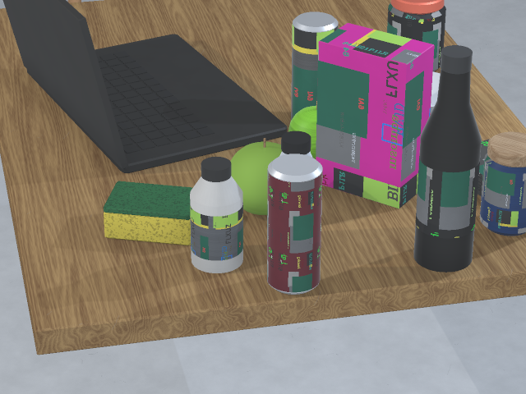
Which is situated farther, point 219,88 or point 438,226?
point 219,88

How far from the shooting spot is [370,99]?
5.613ft

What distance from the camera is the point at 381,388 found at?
271.5 cm

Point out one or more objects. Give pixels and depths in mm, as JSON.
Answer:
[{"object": "laptop", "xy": [142, 88], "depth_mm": 1987}]

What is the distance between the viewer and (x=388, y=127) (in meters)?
1.713

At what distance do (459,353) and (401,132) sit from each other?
1.169 metres

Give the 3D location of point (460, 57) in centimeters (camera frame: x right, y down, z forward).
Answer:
(18.8, -13.3, 153.8)

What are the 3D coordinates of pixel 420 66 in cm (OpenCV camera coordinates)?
(16.5, -13.8, 169.5)

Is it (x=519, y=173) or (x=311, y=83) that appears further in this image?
(x=311, y=83)

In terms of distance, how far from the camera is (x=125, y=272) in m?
1.635

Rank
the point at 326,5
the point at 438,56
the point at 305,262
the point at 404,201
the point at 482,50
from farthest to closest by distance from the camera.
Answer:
the point at 482,50
the point at 326,5
the point at 438,56
the point at 404,201
the point at 305,262

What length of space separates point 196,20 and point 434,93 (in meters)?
0.388

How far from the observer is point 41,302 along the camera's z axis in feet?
5.202

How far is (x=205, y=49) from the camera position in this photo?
83.44 inches

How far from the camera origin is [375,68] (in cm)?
169.1

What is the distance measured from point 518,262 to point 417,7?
46.6cm

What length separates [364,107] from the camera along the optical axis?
1.719 meters

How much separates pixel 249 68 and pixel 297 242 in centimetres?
54.6
